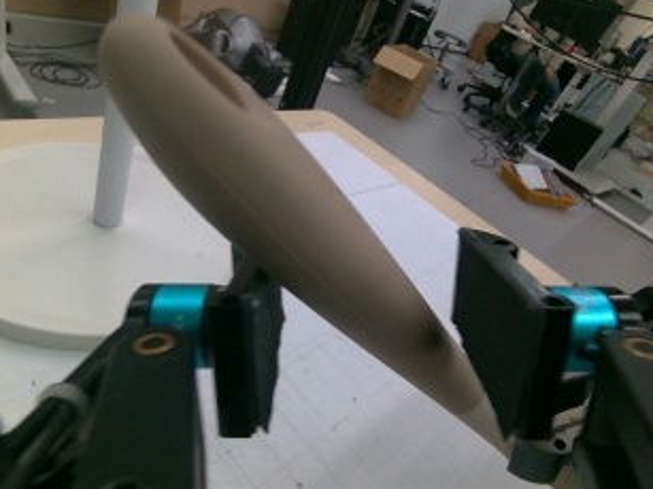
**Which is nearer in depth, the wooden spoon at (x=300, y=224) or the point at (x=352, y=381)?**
The wooden spoon at (x=300, y=224)

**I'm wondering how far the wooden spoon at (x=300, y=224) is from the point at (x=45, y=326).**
Roughly 0.224m

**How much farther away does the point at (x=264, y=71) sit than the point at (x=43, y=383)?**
Roughly 2.043m

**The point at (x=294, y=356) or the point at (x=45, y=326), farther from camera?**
The point at (x=294, y=356)

